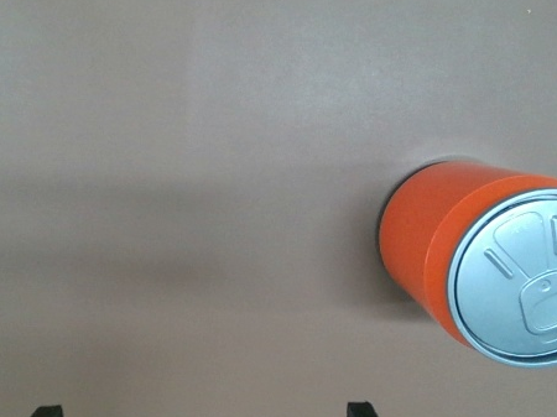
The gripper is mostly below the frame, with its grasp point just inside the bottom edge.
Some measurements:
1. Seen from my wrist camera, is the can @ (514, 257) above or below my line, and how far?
Target offset 1.1cm up.
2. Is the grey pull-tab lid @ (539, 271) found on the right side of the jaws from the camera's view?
yes
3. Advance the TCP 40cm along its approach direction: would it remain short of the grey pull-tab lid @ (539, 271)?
no
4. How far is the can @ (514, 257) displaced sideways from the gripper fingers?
About 25.4cm right.
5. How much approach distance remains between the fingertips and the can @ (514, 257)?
25.1cm forward.
